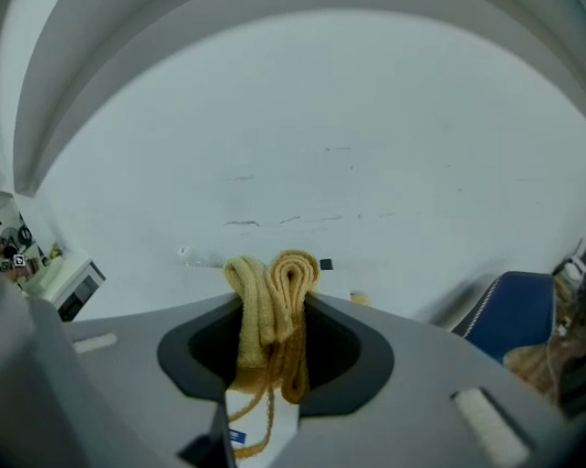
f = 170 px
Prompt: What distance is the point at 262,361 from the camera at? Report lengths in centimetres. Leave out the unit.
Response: 7.8

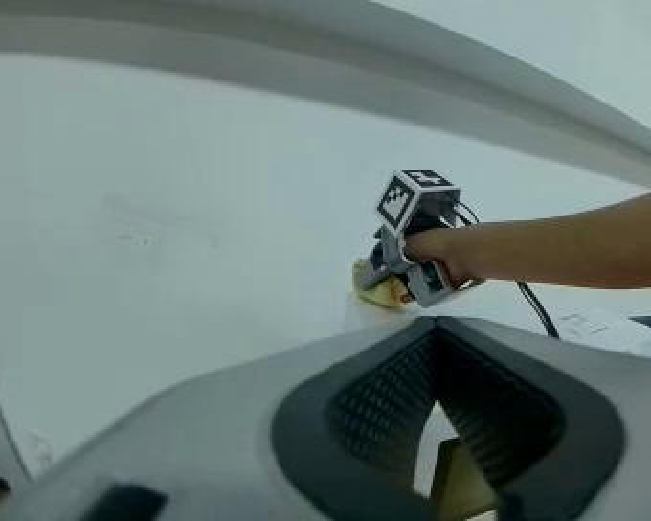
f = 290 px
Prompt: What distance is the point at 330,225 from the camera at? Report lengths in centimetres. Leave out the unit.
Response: 60.9

